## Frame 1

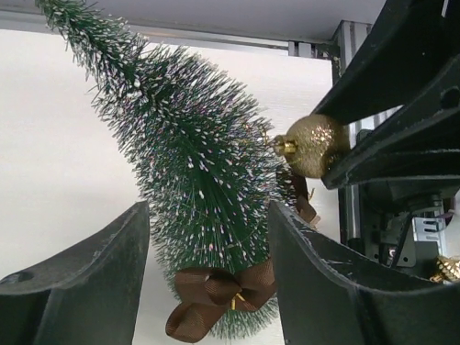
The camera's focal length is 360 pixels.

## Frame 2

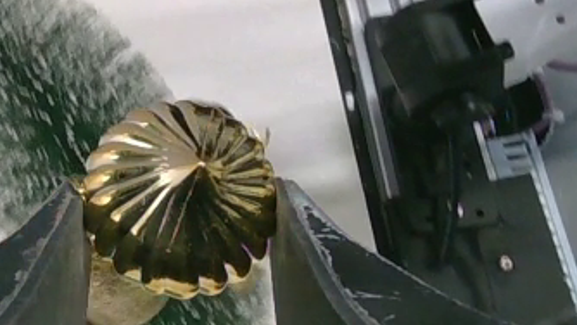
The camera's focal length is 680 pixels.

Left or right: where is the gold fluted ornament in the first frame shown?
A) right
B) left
A
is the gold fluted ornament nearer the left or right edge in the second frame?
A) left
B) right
A
